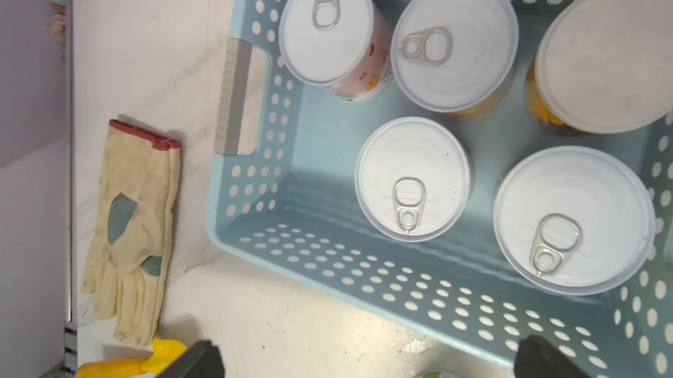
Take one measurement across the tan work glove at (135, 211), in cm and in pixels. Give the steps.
Physical size ≈ 25.2 cm
Edges: (115, 336), (149, 131)
Size in pixels = √((149 − 115)² + (336 − 131)²) = 208 px
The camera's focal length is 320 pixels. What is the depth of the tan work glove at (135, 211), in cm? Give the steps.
Depth = focal length × physical size / size in pixels = 320 × 25.2 / 208 = 38.8 cm
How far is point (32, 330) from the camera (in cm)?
49.1
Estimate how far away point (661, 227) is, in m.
0.175
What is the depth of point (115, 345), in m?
0.421
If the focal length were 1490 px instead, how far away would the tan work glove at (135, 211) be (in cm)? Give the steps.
Depth = focal length × physical size / size in pixels = 1490 × 25.2 / 208 = 180.5 cm
